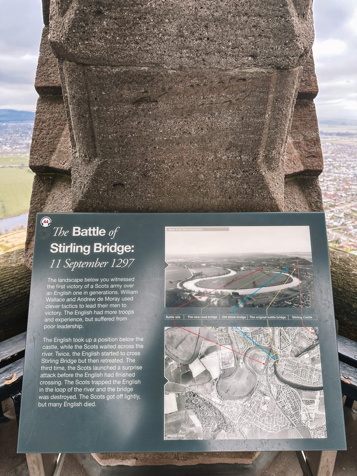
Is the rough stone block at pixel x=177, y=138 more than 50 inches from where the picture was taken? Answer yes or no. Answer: no
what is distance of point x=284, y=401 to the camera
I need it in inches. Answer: Roughly 29.0 inches from the viewpoint.
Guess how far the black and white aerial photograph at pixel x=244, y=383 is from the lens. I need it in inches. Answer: Close to 29.2 inches.
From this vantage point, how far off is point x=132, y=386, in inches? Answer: Close to 28.8 inches.
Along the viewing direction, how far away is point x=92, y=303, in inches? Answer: Approximately 29.5 inches.
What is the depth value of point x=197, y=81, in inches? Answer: Point x=197, y=81 sits about 29.3 inches away.
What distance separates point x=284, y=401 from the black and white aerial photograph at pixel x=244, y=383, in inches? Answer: I get 3.3 inches.
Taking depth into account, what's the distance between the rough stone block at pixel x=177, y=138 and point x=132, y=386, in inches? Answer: It's about 20.2 inches.
